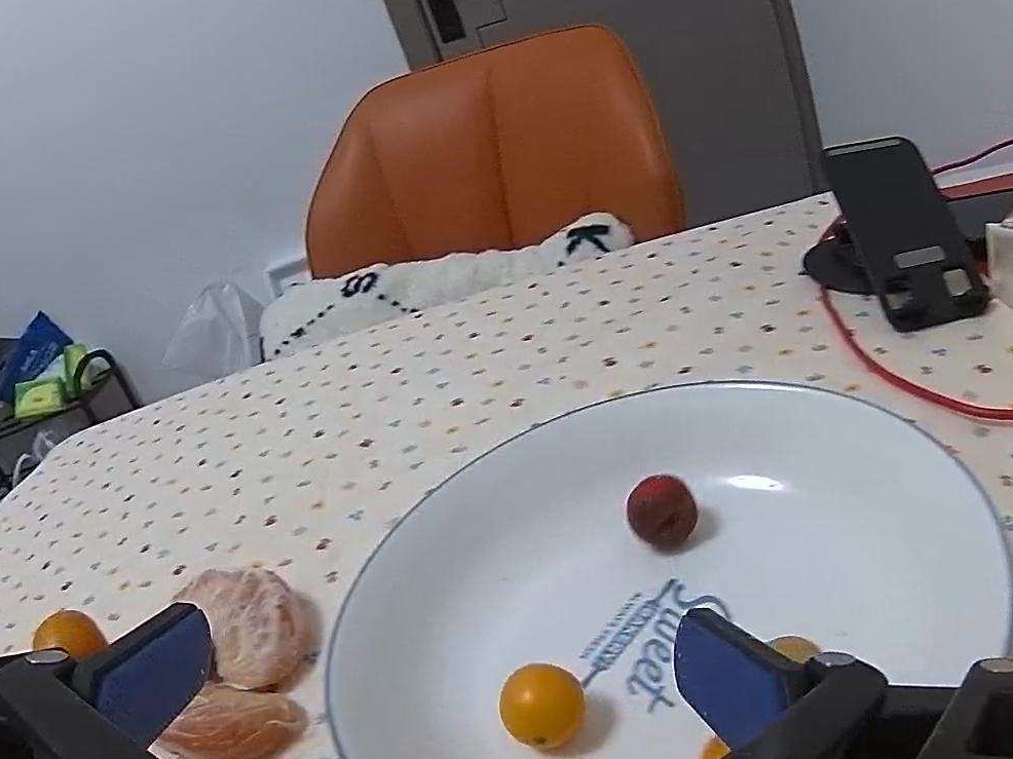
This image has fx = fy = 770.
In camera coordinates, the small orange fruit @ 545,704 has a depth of 0.207 metres.
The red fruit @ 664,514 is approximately 0.027 metres in width.
